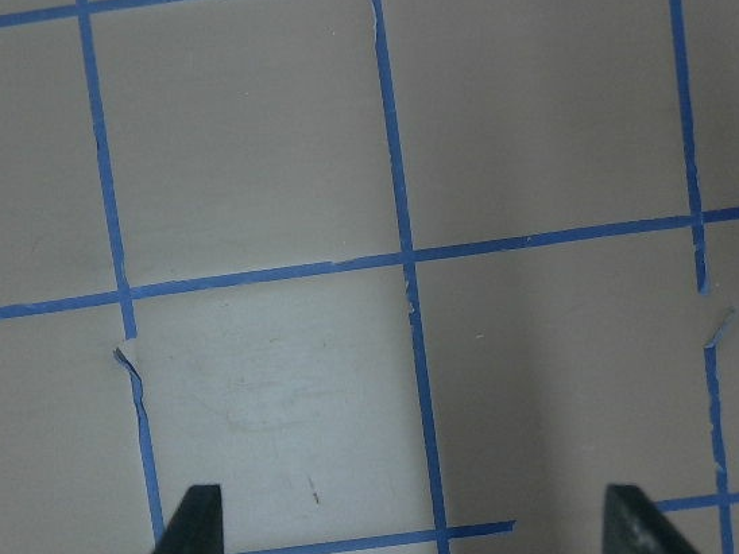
What's the camera's distance to point (376, 77) (cm)? A rough figure will do. Say it as you would aloud.
fifty-one centimetres
So how far is point (591, 227) from point (85, 293) (cm)? A rough figure will do. Say it as you would aloud.
forty-three centimetres
how far point (376, 77) from point (385, 445)
I need it in cm. A rough figure will do. Say it as you would aloud.
thirty-one centimetres
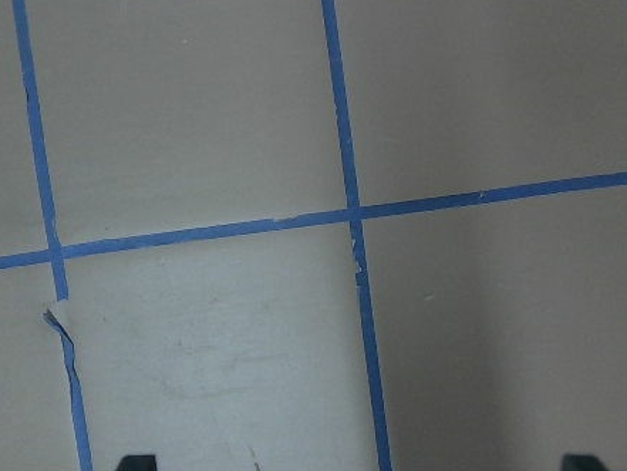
What's the camera's distance to point (273, 60) (cm)? A rough figure will do. Say it as you would aloud.
fifty-one centimetres
So how far is point (67, 447) from point (80, 125) (cm)? A rough figure will do. Say it as you would aloud.
twenty-six centimetres
how far point (142, 339) from point (273, 60)
I need it in cm. A rough figure will do. Say it as you would aloud.
twenty-five centimetres
